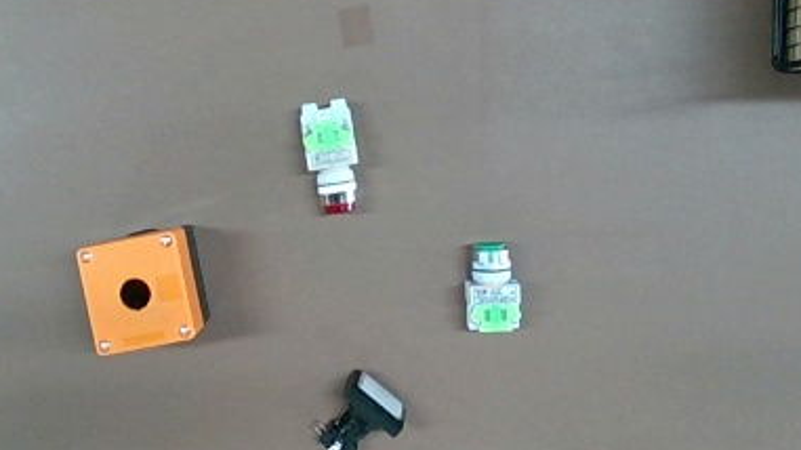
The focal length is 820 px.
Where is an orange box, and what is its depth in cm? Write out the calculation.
Location: (144, 295)
Edges: (87, 301), (201, 280)
Size in pixels = sqrt((201 - 87)^2 + (301 - 280)^2) = 116 px
Physical size ≈ 7.9 cm
Depth = focal length * physical size / size in pixels = 820 * 7.9 / 116 = 55.8 cm
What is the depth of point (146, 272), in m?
0.561
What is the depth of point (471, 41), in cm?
60.9
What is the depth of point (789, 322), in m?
0.610
